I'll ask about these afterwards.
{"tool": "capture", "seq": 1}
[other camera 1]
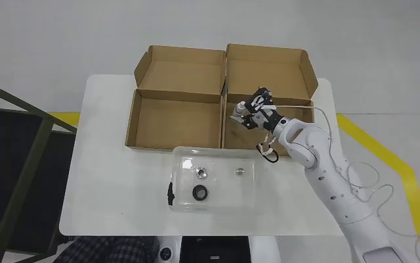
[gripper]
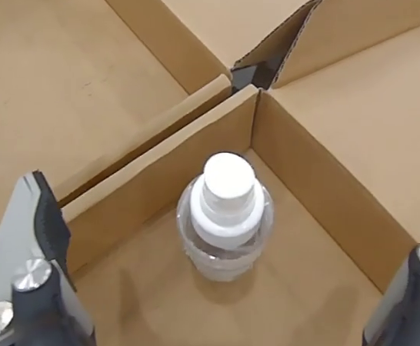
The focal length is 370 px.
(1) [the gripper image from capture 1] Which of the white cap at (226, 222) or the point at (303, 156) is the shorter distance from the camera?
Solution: That would be the white cap at (226, 222).
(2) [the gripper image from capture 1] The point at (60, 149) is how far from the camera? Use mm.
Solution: 264 millimetres from the camera.
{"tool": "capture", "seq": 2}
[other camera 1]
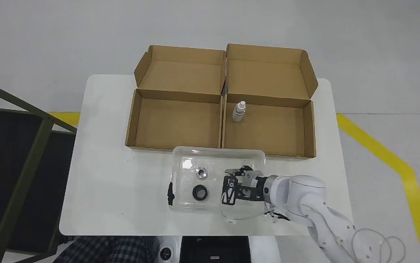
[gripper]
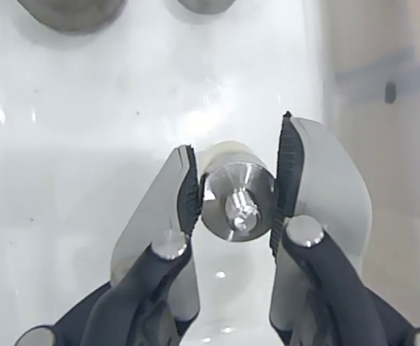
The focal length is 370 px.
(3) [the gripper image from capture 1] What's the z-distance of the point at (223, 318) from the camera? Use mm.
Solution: Roughly 223 millimetres.
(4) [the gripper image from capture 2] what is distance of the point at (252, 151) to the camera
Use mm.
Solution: It's about 198 millimetres away.
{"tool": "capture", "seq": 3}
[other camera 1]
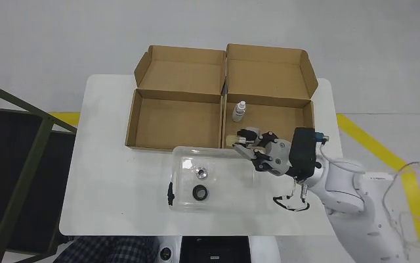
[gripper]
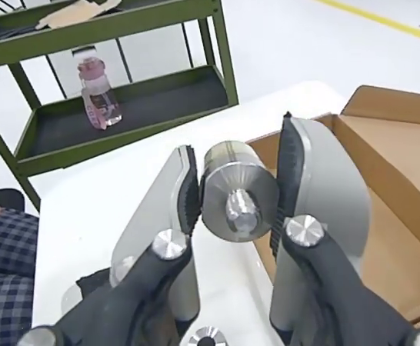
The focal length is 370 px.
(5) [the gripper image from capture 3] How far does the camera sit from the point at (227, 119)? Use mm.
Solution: 724 millimetres, roughly.
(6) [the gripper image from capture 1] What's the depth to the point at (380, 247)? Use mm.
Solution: It's roughly 196 millimetres from the lens.
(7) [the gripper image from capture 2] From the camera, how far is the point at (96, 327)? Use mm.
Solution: The camera is 73 millimetres from the point at (96, 327).
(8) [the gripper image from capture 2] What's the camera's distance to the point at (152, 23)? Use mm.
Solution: The depth is 185 millimetres.
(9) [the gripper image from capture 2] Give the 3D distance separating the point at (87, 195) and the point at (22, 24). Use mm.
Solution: Estimated: 87 millimetres.
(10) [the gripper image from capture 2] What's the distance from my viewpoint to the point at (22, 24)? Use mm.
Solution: That's 177 millimetres.
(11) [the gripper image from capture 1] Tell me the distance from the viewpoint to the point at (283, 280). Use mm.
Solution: Maybe 229 millimetres.
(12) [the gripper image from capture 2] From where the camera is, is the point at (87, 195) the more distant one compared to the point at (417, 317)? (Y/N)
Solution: Y
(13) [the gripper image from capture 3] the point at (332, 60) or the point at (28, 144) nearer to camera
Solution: The point at (28, 144) is nearer.
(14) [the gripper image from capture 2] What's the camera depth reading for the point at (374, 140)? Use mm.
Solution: 167 millimetres from the camera.
